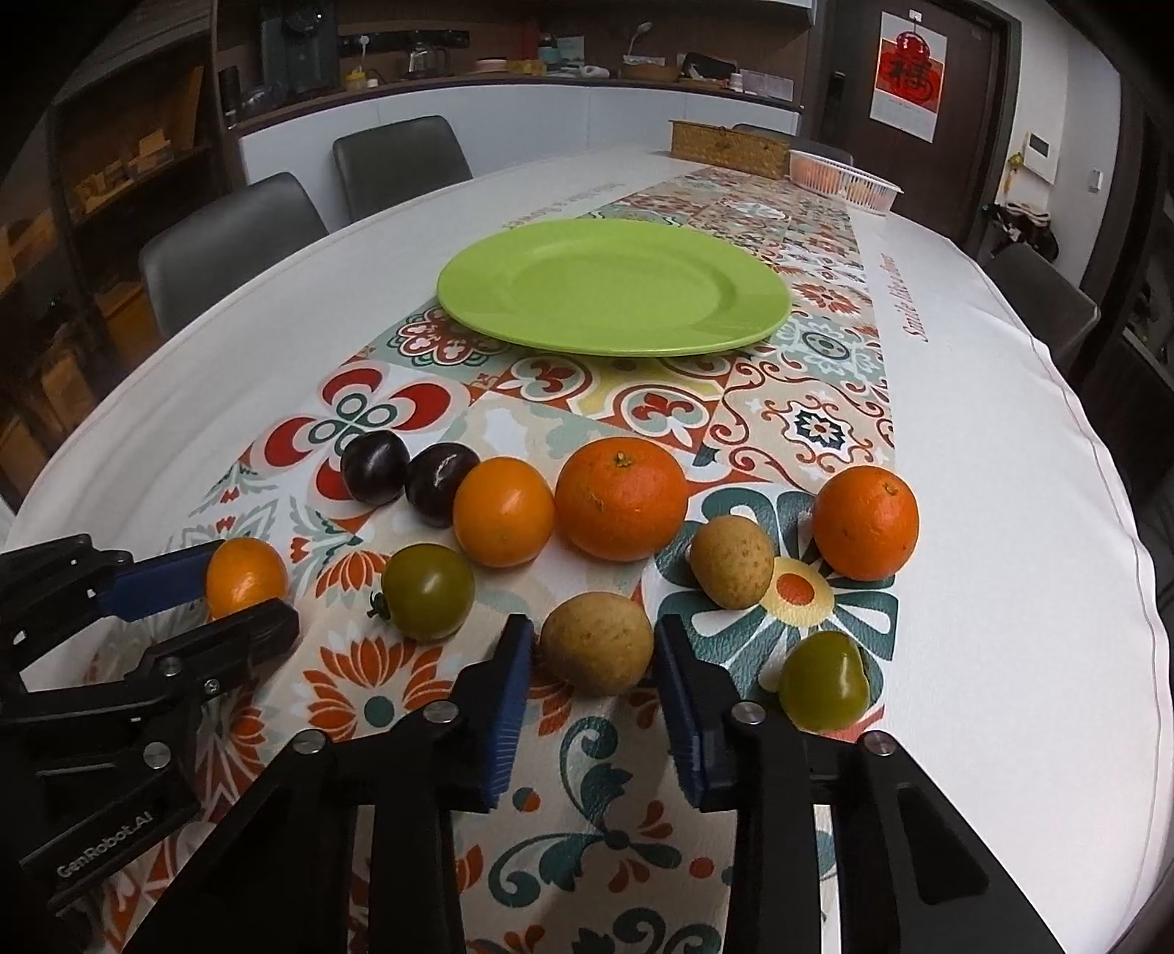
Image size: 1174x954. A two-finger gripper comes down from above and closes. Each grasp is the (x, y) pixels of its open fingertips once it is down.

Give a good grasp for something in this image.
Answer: [[758, 516], [933, 560]]

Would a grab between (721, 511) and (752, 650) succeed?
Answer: Yes

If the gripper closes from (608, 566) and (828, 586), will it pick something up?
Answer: No

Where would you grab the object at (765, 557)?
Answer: [[702, 652], [731, 509]]

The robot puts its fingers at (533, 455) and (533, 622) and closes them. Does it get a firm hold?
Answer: Yes

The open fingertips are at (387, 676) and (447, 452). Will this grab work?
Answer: Yes

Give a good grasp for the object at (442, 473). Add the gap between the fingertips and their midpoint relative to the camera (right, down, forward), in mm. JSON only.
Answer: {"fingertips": [[528, 616], [532, 460]], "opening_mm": 61, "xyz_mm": [-20, 8, 144]}

